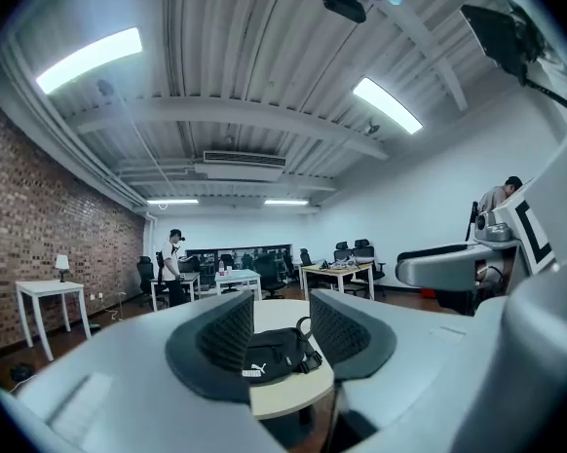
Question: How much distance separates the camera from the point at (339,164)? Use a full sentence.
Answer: The point at (339,164) is at a depth of 328 cm.

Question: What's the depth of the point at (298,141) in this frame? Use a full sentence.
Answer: The point at (298,141) lies at roughly 242 cm from the camera.

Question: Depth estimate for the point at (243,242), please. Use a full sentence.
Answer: Seen from the camera, the point at (243,242) lies at a depth of 478 cm.

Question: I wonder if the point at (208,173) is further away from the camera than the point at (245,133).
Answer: Yes

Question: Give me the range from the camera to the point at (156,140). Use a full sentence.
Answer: The distance from the camera to the point at (156,140) is 172 cm.

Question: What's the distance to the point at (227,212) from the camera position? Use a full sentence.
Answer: The point at (227,212) lies at roughly 416 cm from the camera.

